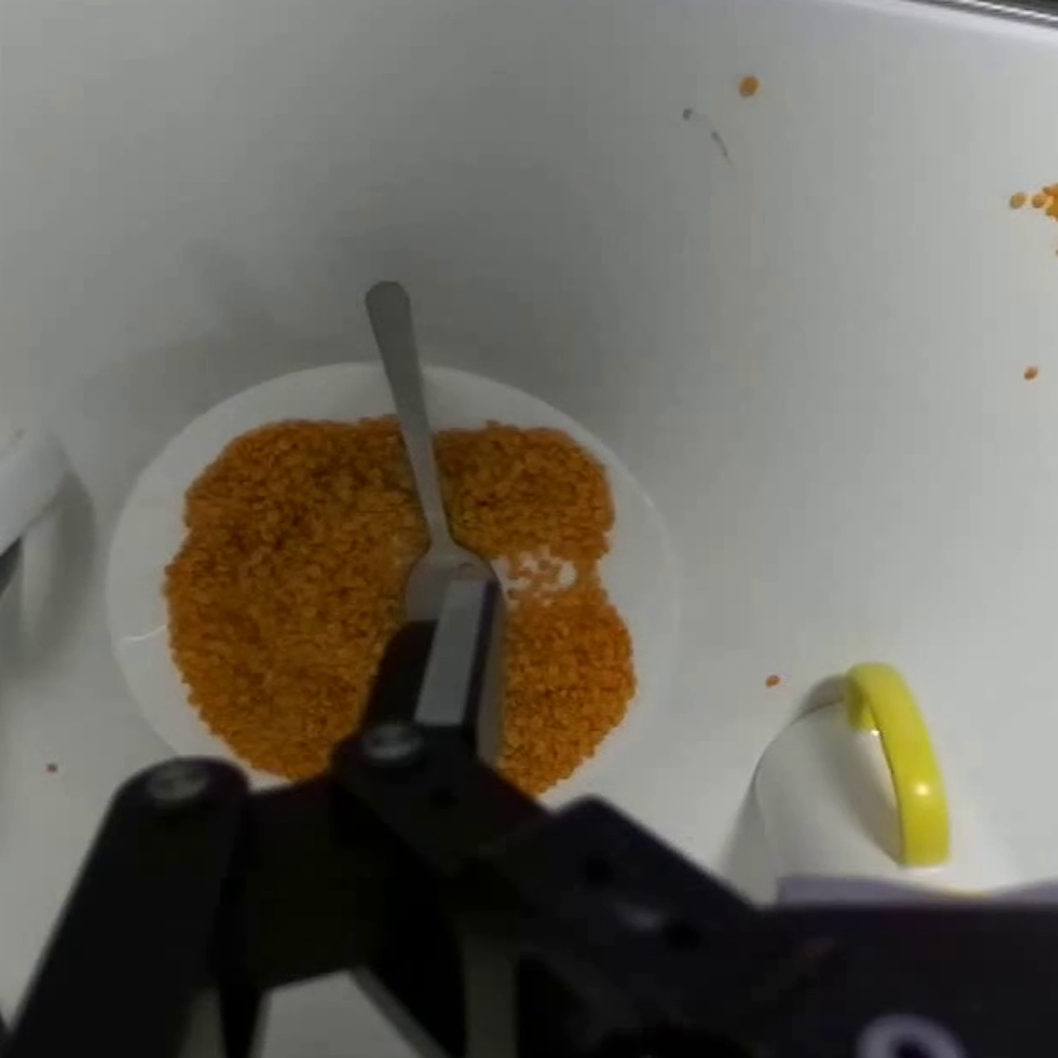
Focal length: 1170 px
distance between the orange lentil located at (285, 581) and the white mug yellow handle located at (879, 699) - 19.8 centimeters
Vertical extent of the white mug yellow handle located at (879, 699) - 8.4 centimeters
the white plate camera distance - 39.1 centimeters
